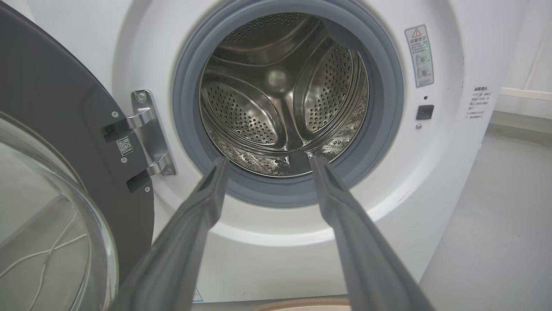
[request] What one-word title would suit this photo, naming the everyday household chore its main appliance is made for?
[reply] Laundry
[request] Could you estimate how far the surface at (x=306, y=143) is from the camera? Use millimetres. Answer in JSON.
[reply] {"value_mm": 772}
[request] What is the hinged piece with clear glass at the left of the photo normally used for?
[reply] Closing the round opening
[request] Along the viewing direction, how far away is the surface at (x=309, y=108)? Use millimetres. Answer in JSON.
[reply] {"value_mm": 717}
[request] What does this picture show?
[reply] Two grey gripper fingers reach toward the open front of a white washing machine with an empty metal drum.
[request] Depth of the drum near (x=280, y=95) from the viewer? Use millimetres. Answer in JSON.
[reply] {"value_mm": 690}
